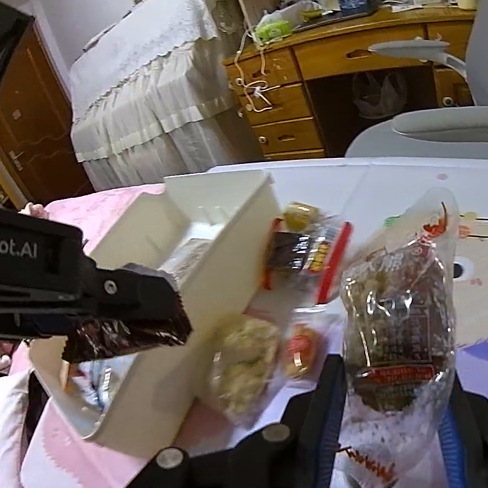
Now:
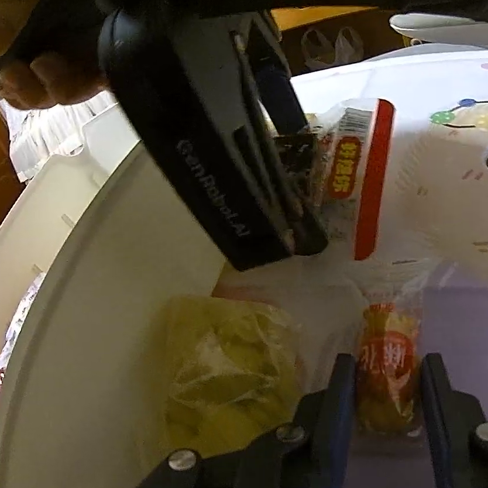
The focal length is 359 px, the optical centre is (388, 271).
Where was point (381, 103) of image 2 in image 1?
[345, 225]
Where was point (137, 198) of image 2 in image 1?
[214, 264]
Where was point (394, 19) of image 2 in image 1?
[394, 122]
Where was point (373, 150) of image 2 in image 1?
[334, 250]
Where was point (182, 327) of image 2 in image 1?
[228, 325]
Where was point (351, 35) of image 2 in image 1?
[396, 81]
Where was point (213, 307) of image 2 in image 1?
[244, 319]
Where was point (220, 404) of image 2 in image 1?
[240, 361]
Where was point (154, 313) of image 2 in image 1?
[215, 316]
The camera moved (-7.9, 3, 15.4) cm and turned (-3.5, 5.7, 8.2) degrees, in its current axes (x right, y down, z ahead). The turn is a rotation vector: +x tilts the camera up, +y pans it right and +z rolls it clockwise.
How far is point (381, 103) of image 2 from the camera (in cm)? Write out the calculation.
In image 1: (345, 225)
Lens distortion: too large to triangulate
Depth ~ 17.7 cm
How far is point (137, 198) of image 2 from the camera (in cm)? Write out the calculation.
In image 1: (214, 264)
Lens distortion: too large to triangulate
Depth ~ 11.6 cm
